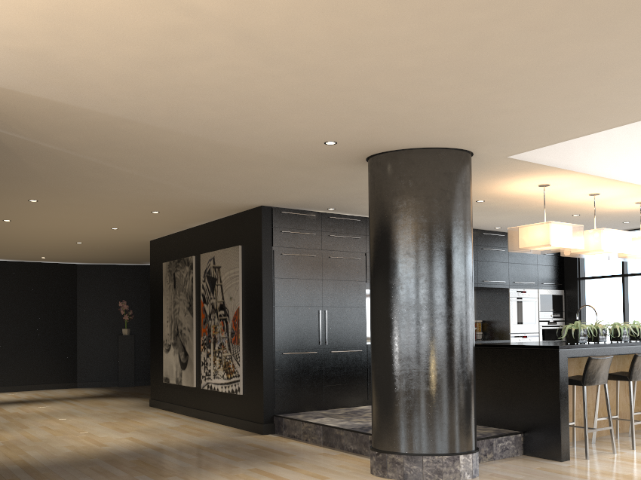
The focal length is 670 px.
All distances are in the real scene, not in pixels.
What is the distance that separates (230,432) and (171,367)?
7.88ft

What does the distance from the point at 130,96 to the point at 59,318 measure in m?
11.3

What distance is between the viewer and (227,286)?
8.61 meters

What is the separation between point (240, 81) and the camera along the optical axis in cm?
409

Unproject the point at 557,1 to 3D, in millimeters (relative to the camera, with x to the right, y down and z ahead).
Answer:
(1080, -1081, 3140)

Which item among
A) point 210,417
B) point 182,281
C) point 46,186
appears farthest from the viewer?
point 182,281

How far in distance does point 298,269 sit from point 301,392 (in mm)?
1523

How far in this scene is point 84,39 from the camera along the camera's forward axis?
3504mm

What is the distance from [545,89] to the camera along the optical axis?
14.0ft

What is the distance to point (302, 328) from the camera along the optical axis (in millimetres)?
8159

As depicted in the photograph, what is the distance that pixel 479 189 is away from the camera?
727 cm

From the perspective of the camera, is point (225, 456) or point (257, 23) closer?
point (257, 23)

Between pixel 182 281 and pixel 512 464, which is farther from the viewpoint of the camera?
pixel 182 281

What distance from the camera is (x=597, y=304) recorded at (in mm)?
10809

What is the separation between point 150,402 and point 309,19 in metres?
8.72

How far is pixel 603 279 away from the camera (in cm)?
1076

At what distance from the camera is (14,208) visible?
8101mm

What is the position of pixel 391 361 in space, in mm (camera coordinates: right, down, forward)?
(593, 1008, 5458)

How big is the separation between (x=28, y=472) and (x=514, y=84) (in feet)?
16.8

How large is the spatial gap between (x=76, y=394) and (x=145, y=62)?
1071 cm

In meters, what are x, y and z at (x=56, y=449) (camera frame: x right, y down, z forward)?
(-2.80, 2.22, 6.93)

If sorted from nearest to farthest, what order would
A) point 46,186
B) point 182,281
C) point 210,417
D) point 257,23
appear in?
point 257,23 < point 46,186 < point 210,417 < point 182,281

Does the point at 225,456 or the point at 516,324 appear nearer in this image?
the point at 225,456
